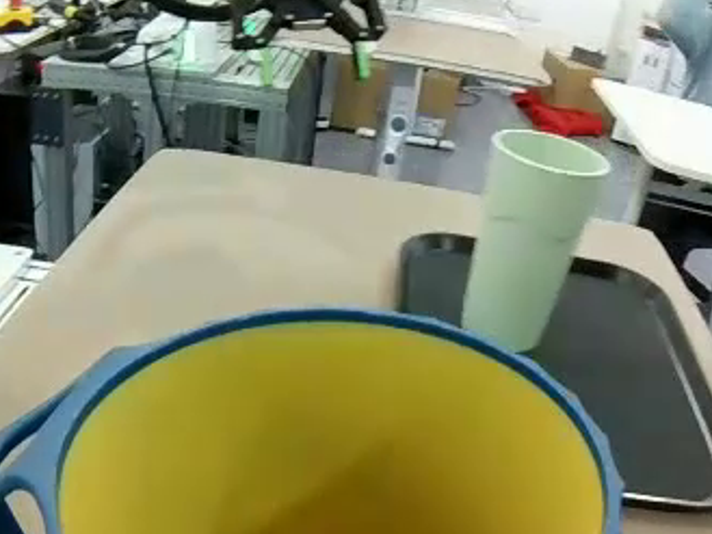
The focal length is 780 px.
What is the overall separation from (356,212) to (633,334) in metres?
0.309

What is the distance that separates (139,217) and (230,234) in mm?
93

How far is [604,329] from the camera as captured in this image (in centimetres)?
66.6

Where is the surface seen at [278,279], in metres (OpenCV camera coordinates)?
(-0.066, 0.011, 0.666)

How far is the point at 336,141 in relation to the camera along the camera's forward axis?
138.67 inches

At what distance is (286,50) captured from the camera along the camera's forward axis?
2017mm

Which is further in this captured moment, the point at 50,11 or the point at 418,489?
the point at 50,11

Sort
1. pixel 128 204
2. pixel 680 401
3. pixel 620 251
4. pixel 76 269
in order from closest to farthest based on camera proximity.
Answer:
1. pixel 680 401
2. pixel 76 269
3. pixel 128 204
4. pixel 620 251

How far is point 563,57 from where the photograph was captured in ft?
15.290

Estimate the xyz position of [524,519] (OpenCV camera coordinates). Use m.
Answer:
(0.027, 0.040, 0.118)

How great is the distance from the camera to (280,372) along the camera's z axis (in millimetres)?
130

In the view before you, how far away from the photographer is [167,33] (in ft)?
5.571

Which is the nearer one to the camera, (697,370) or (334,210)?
(697,370)

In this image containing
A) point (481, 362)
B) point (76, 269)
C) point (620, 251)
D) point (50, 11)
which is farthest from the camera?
point (50, 11)

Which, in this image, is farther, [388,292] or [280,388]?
[388,292]

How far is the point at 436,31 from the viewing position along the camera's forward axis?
186.0 centimetres

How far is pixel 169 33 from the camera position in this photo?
1.699m

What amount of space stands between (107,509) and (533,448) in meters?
0.065

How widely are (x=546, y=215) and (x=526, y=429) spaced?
0.446m

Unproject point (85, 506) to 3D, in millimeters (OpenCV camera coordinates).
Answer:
(-37, 33, 101)

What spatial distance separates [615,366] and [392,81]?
125.8cm

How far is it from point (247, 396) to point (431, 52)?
62.04 inches

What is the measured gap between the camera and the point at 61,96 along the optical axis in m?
1.760
